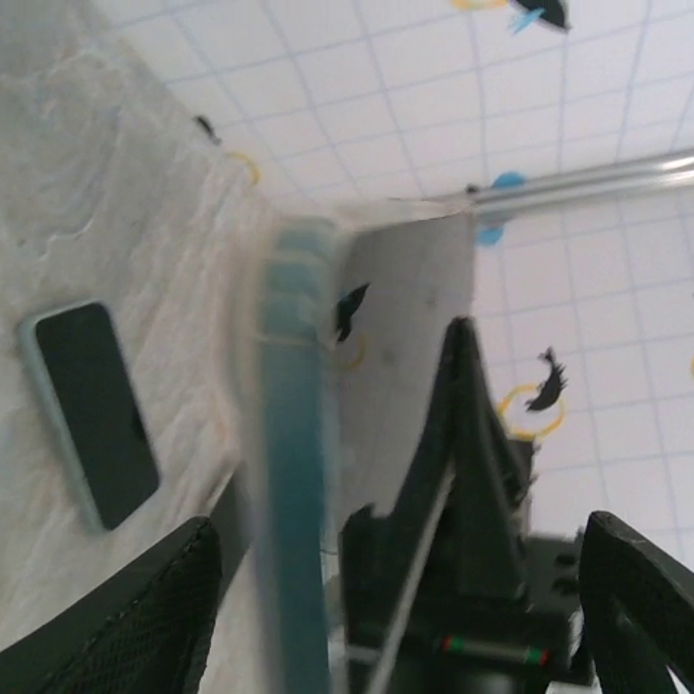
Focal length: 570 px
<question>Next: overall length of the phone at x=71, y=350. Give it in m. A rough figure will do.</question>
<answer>0.15 m</answer>
